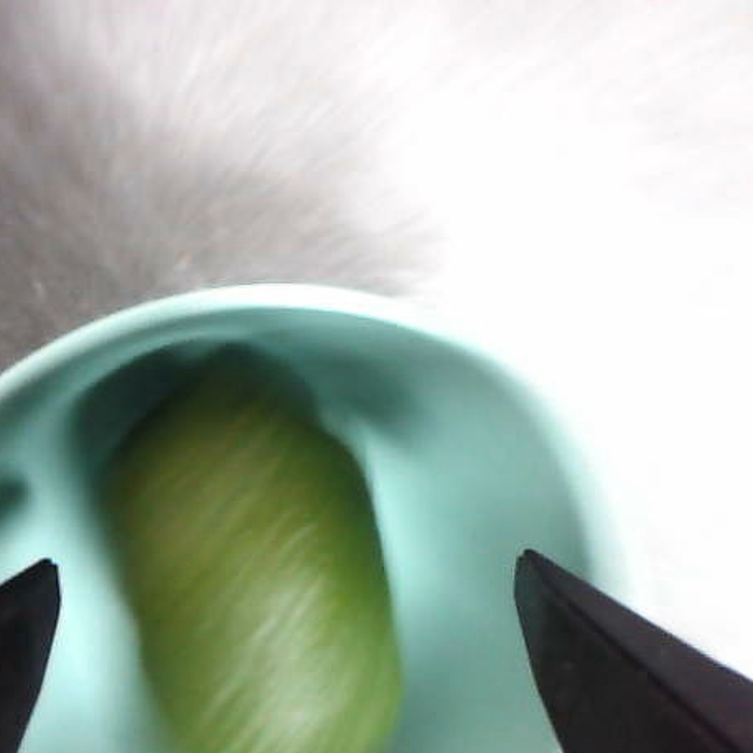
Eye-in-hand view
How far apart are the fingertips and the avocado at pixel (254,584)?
About 0.007 meters from the avocado at pixel (254,584).

